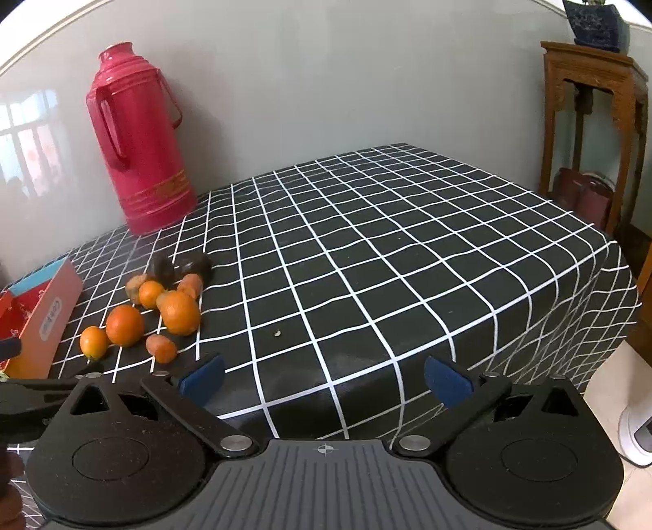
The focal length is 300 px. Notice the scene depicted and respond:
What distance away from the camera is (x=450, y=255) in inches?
10.91

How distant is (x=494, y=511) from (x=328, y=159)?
65.5 centimetres

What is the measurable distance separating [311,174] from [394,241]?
0.986 feet

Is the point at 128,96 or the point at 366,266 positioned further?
the point at 128,96

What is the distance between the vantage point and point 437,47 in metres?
0.556

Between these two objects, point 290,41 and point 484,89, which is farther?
point 484,89

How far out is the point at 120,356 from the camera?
0.234m

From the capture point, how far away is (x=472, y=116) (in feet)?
2.249

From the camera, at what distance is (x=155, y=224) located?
0.464m

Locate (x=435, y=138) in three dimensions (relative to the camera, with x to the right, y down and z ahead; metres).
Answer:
(0.285, -0.373, 0.693)

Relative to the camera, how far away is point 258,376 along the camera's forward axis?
0.655 feet

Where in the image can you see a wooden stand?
[623, 129]

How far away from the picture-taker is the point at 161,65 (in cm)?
42.6

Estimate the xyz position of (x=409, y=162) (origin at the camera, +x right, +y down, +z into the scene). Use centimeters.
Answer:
(16.0, -22.9, 53.5)

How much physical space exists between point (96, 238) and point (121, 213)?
0.081 metres

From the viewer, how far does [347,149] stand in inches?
25.50

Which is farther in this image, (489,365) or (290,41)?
(290,41)

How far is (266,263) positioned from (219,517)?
295 mm
